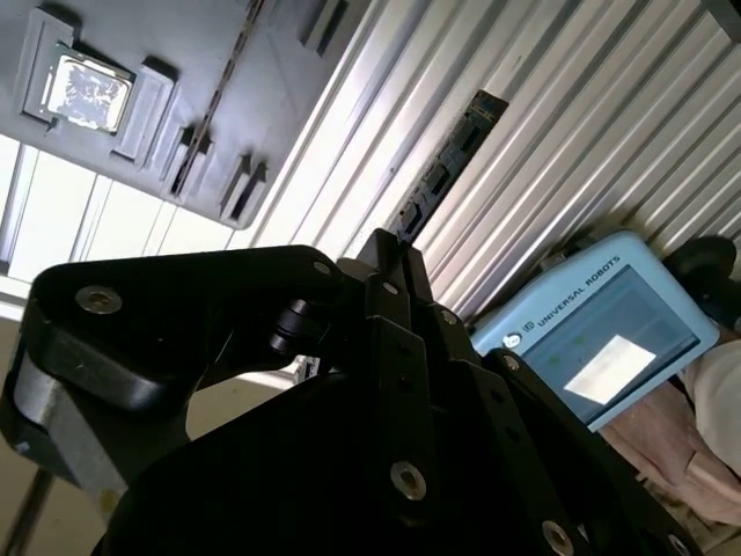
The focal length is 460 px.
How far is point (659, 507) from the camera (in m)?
0.086
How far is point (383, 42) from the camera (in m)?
0.260
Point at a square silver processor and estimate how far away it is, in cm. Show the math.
Position in the image: (86, 92)
Edge pixels: (76, 123), (97, 61)
Size in the image = √((97 − 76)² + (123 − 61)²) = 65 px
Actual size ≈ 3.4 cm
Depth = focal length × actual size / size in the image = 460 × 3.4 / 65 = 24.1 cm
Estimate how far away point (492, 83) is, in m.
0.286
